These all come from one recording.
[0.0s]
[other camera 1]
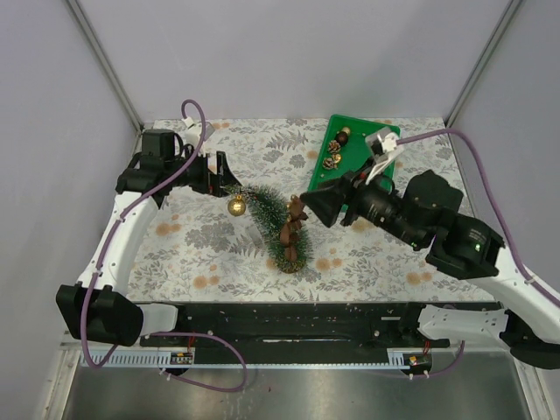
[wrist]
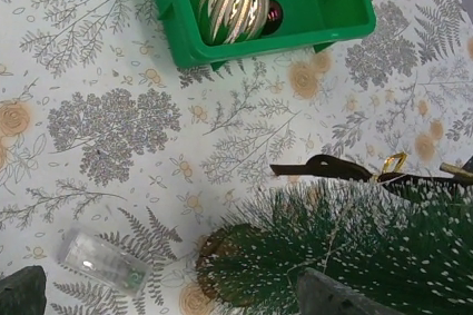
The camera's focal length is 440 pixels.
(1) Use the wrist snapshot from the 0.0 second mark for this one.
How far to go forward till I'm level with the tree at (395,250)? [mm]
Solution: approximately 37mm
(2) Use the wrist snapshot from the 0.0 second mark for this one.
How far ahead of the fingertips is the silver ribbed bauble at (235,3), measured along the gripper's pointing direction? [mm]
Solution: approximately 319mm
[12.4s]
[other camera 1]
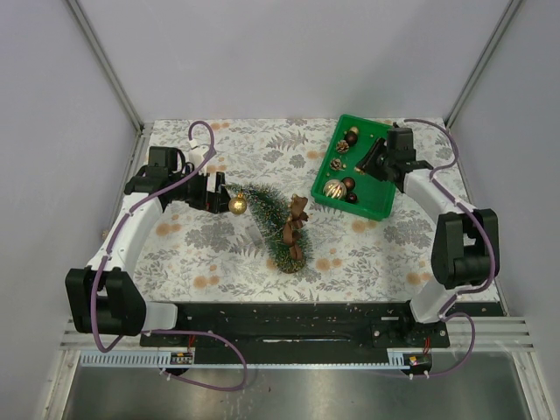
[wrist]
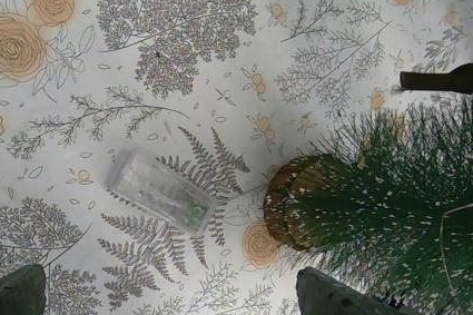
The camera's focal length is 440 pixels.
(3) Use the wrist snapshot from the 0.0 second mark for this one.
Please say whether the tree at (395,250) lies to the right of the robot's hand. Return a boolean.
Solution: true
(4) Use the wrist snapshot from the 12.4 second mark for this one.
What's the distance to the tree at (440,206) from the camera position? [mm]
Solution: approximately 186mm
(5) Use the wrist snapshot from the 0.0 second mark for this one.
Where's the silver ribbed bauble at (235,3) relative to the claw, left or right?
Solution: right
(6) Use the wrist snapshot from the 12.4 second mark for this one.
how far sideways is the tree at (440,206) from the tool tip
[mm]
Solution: right: 117mm
